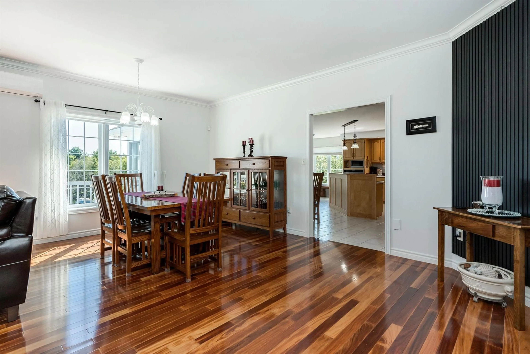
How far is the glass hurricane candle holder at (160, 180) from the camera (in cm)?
371.7
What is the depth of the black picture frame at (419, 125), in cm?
321.5
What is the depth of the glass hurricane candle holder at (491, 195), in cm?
215.6
